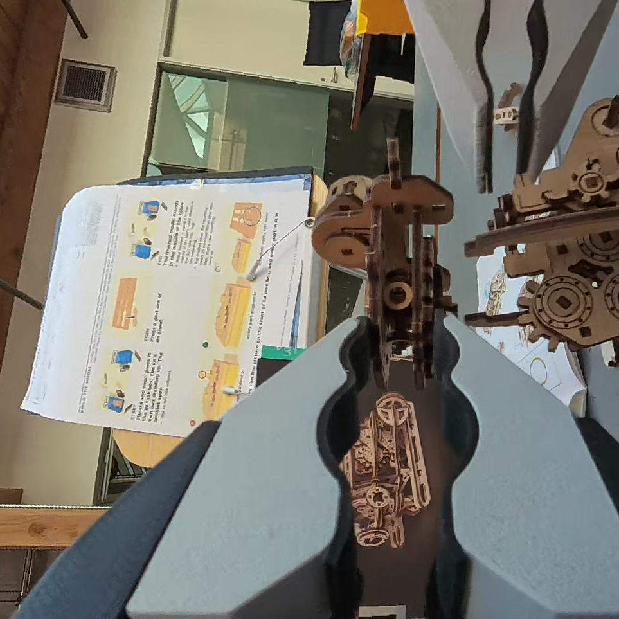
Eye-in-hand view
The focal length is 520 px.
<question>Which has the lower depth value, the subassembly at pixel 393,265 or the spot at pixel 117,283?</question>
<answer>the subassembly at pixel 393,265</answer>
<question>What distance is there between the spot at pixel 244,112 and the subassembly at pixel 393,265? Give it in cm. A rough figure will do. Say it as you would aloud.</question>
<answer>five hundred twenty-seven centimetres</answer>
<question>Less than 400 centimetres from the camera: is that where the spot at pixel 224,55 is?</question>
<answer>no</answer>
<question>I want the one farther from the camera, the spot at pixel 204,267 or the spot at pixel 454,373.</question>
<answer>the spot at pixel 204,267</answer>
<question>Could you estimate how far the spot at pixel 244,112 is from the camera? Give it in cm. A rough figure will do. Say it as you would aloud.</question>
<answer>five hundred eleven centimetres</answer>
